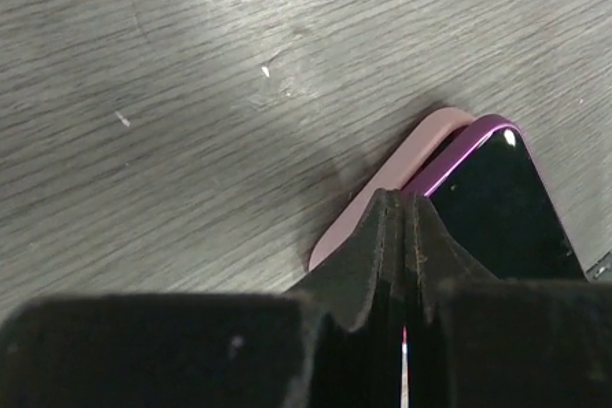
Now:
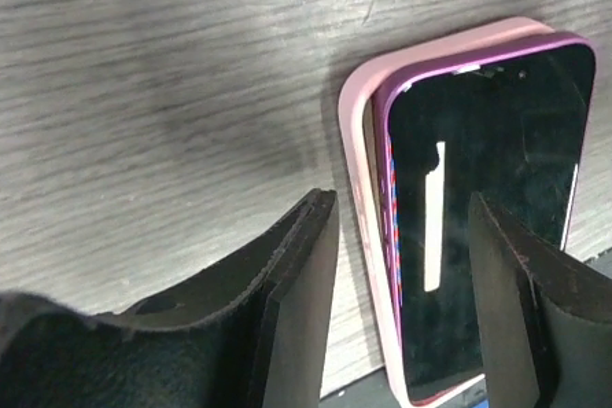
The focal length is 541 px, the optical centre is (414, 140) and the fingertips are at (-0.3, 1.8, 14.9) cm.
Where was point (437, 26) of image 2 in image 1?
[355, 171]
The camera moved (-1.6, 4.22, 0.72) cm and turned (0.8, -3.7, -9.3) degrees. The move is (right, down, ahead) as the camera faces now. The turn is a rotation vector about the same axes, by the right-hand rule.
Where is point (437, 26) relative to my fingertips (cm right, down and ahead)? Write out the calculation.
In image 1: (355, 171)
Lens distortion: small
Corrected for the turn = (355, 171) rotated by (-0.8, 3.7, 9.3) degrees = (385, 171)
Disparity in y = 171 - 26 = 145 px
Pixels from centre = 171 - 140 = 31 px
Depth = (focal length · move down - pixels from centre · move ahead) / disparity = (541 · 4.22 - 31 · 0.72) / 145 = (2283.02 - 22.32) / 145 = 2260.7 / 145 = 15.6 cm
Right of the camera = (x - centre x) · depth / focal length = (437 - 414) · 15.6 / 541 = 0.7 cm
Down from the camera = (y - centre y) · depth / focal length = (26 - 140) · 15.6 / 541 = -3.3 cm
From the fingertips = (right, down, depth) - fingertips = (0.7, -3.3, 15.6) - (-0.3, 1.8, 14.9) = (1.0, -5.1, 0.7) cm
Between the fingers? no
